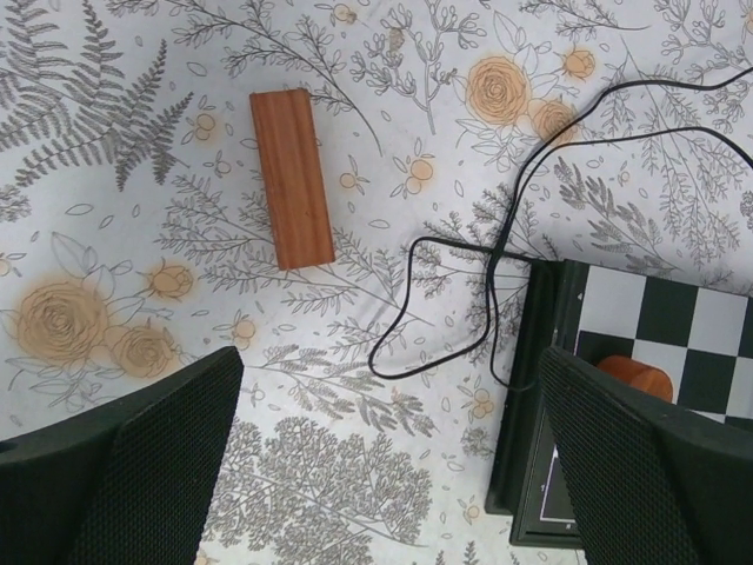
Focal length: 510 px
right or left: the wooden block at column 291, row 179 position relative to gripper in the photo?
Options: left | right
left
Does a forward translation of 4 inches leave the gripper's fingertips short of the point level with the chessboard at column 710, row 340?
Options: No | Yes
No
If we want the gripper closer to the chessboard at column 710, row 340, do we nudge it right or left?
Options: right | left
right
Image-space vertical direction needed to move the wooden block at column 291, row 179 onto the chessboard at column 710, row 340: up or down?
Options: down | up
down
